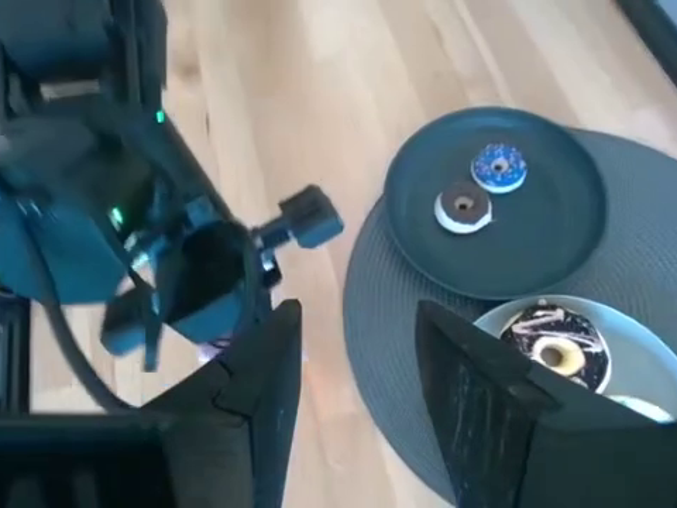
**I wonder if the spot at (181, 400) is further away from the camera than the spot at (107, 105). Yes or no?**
No.

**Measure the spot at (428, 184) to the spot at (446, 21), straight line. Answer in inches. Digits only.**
8.8

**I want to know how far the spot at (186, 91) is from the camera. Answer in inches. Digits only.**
22.0

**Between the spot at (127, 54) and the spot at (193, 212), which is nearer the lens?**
spot at (127, 54)

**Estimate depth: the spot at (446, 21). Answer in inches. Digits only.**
21.3

